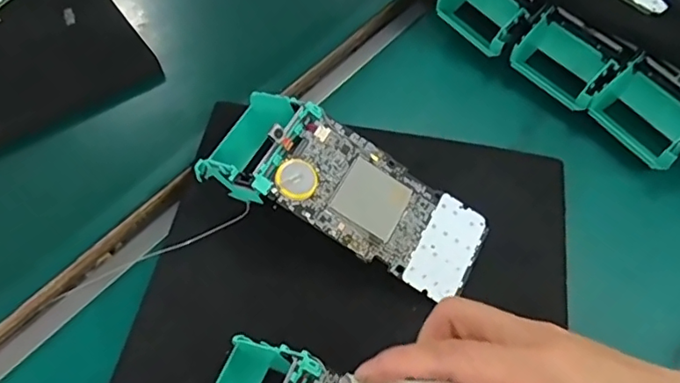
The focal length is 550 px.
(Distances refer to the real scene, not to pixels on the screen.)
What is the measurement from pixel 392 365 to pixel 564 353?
0.071 m

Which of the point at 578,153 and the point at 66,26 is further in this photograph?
the point at 66,26

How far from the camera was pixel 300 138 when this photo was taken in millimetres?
333

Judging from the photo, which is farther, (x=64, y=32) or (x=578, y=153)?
(x=64, y=32)

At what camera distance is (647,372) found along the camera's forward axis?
0.236m

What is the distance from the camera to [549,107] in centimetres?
41.9

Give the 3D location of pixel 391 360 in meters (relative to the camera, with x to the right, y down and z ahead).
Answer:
(0.022, 0.073, 0.237)

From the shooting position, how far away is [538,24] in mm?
419

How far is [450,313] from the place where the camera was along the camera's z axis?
25.8 centimetres

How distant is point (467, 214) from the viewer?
0.346 meters

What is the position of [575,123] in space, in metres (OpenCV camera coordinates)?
(0.174, -0.050, 0.408)

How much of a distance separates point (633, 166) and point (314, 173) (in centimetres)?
22.8

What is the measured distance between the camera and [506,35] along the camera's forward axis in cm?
43.0

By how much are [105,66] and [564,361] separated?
379 mm

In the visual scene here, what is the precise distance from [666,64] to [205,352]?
35.2 centimetres

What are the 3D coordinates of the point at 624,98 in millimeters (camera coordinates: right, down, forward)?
(213, -69, 413)

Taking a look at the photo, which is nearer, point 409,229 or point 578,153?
point 409,229

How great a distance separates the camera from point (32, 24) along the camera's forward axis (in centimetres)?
46.2

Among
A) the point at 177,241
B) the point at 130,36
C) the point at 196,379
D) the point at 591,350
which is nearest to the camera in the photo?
the point at 591,350

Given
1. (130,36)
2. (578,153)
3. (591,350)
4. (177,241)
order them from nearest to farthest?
(591,350)
(177,241)
(578,153)
(130,36)

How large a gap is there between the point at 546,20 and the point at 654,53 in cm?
8.2

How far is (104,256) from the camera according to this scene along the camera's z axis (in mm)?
368
